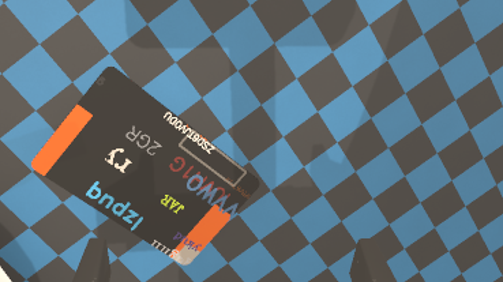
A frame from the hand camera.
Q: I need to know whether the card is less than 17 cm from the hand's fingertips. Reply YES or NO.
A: YES.
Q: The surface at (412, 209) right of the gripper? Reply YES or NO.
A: YES.
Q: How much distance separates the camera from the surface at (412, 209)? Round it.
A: 25 cm.
